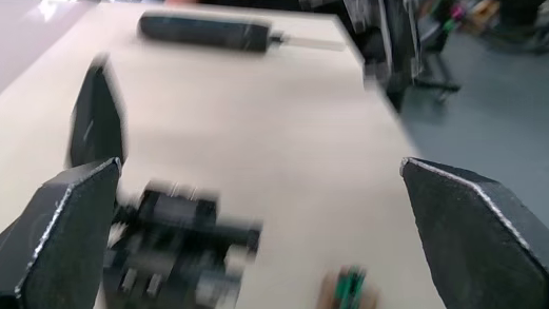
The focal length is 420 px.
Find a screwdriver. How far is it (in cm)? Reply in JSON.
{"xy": [254, 36], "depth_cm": 51.5}
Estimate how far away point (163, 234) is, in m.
0.180
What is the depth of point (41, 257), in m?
0.061
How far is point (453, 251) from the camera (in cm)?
8.0
